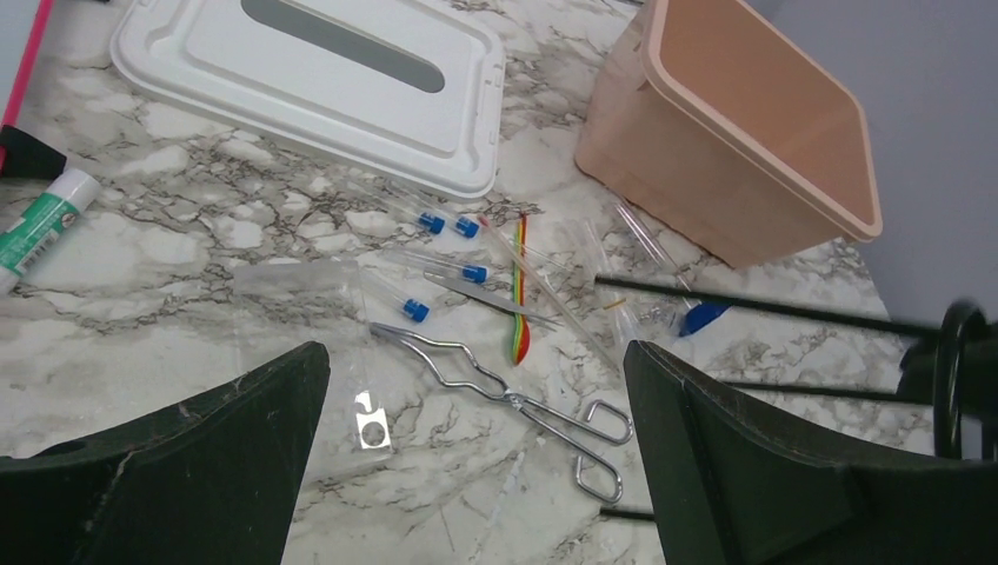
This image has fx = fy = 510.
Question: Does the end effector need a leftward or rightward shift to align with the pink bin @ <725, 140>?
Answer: Right, no doubt.

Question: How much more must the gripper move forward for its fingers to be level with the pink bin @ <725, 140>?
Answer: About 28.5 centimetres, forward only.

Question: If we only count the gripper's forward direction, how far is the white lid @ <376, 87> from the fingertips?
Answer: Approx. 32.3 centimetres.

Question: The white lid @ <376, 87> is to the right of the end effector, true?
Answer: Nope.

